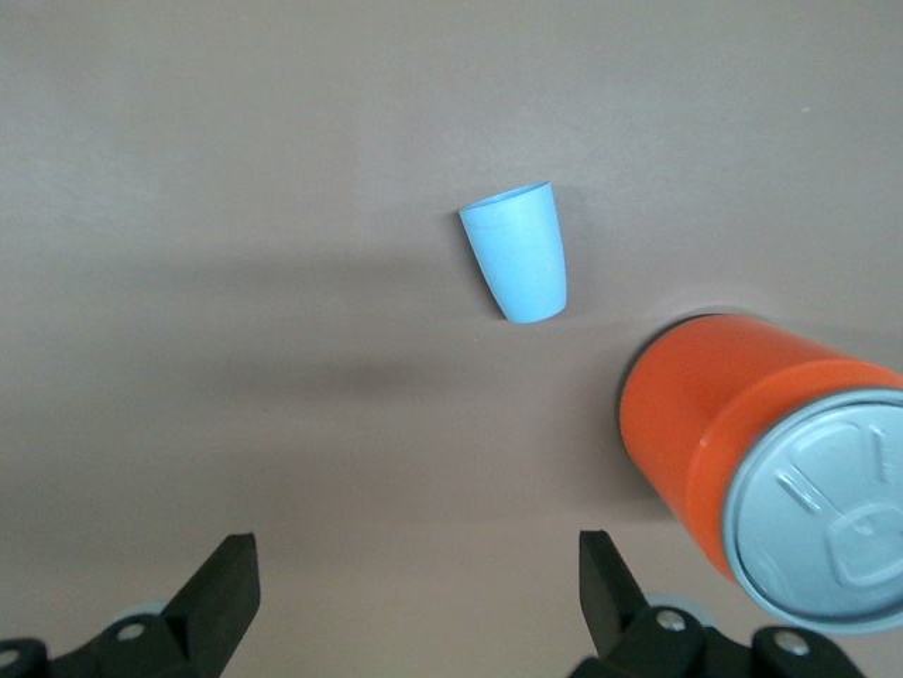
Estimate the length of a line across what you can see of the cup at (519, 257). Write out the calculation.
True size ~ 7.2 cm
Opposite edges: (480, 271), (563, 243)
Size in pixels = sqrt((563 - 480)**2 + (271 - 243)**2) = 88 px
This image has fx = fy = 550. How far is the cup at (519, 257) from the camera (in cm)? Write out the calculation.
Distance = focal length * true size / size in pixels = 550 * 7.2 / 88 = 45.0 cm
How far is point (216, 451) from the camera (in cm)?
55.6
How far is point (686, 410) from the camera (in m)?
0.39
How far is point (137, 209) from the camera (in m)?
0.50
